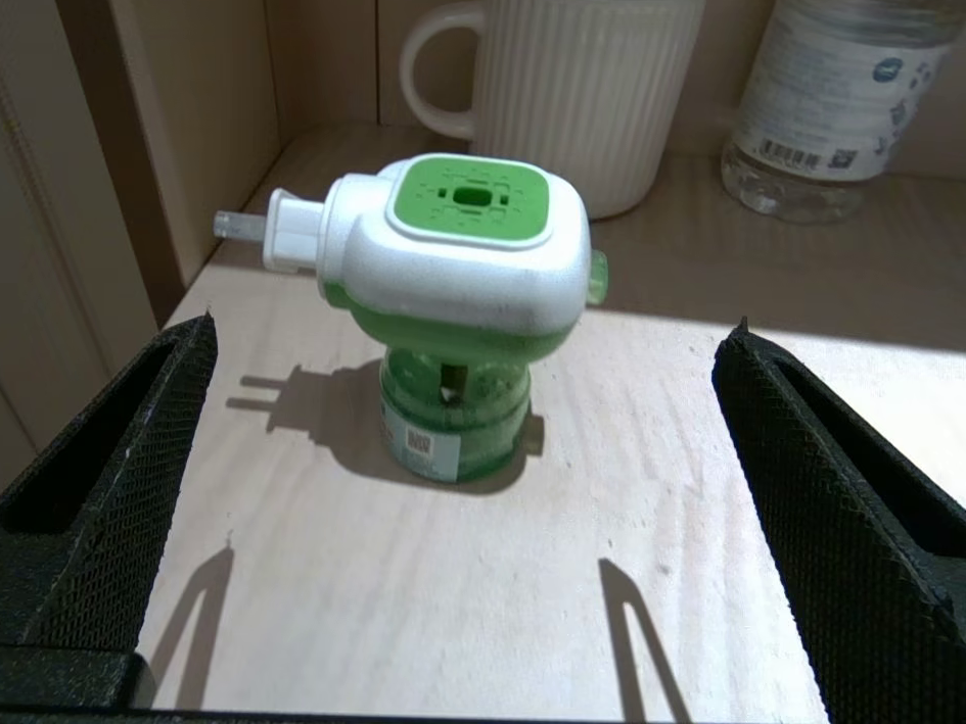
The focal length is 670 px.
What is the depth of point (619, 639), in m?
0.17
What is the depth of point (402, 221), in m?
0.15
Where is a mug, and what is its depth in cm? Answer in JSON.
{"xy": [582, 56], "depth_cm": 25.5}
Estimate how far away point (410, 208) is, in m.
0.15
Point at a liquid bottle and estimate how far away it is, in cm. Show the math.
Position in the image: (859, 41)
Edges: (762, 47), (911, 121)
Span in pixels = √((911 - 762)² + (121 - 47)²) = 166 px
Actual span ≈ 6.8 cm
Depth = focal length × actual span / span in pixels = 670 × 6.8 / 166 = 27.4 cm
